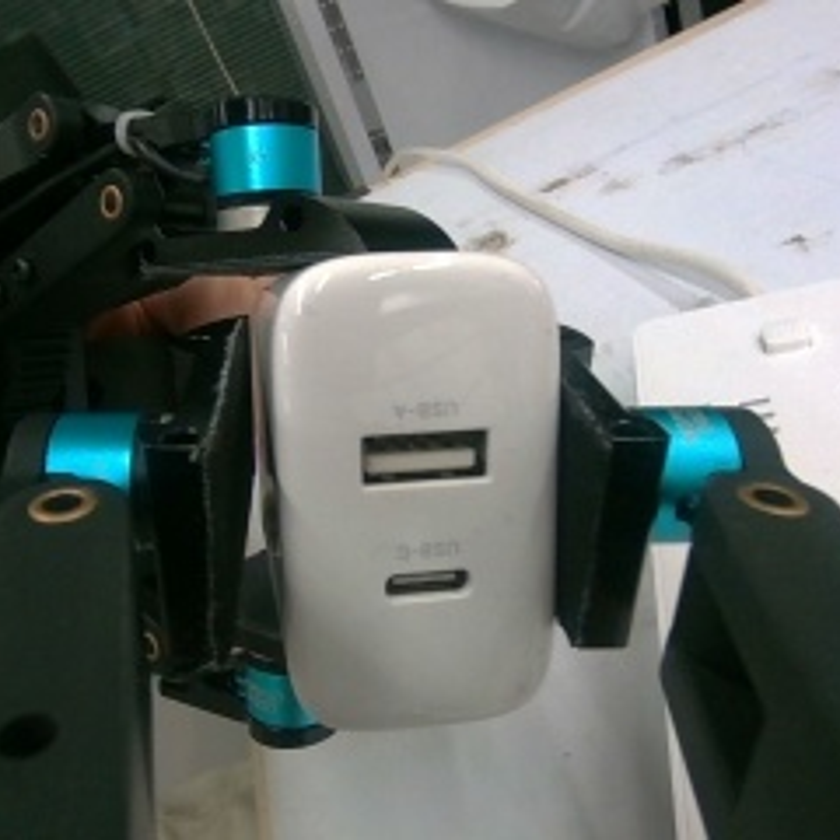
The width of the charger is 3.5 cm.
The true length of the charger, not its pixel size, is 5.7 cm.
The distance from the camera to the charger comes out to 8.8 cm.
